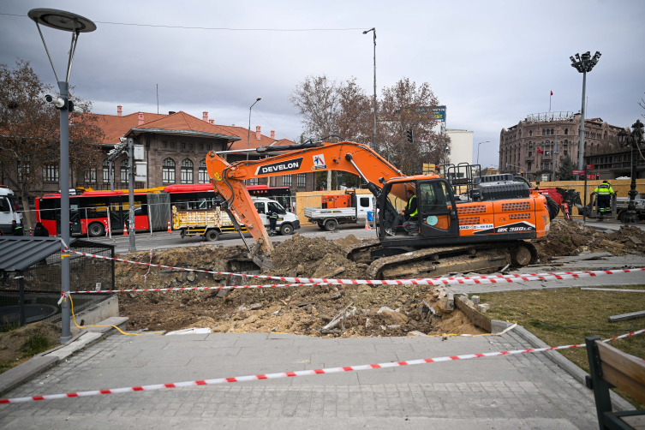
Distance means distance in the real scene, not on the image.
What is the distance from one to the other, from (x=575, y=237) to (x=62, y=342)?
1605 cm

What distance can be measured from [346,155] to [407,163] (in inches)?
1474

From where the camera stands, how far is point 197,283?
39.1 ft

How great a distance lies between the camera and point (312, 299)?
856cm

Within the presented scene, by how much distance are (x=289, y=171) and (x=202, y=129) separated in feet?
128

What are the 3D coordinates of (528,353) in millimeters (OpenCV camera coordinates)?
(2686, 1808, 4945)

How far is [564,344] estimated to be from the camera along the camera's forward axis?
498 cm

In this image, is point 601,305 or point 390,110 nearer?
point 601,305

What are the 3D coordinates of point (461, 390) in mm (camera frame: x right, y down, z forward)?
(1501, 1895, 4094)

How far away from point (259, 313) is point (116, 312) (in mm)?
2978

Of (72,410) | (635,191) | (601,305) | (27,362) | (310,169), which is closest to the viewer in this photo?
(72,410)

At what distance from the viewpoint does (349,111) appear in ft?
131

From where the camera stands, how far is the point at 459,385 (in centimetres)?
420

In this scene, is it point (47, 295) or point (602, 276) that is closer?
point (47, 295)

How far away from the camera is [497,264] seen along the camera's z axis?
1048cm

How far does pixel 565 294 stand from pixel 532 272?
7.40ft

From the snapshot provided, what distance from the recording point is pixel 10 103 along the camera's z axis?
22.5 m

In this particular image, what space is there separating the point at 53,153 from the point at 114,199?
4798mm

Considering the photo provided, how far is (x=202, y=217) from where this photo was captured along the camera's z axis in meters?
21.2

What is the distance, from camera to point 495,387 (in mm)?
4125

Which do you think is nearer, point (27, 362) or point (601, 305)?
point (27, 362)

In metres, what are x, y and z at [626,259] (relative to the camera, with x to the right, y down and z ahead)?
(9.01, 1.31, 11.22)

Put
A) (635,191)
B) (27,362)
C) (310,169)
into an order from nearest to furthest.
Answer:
(27,362), (310,169), (635,191)
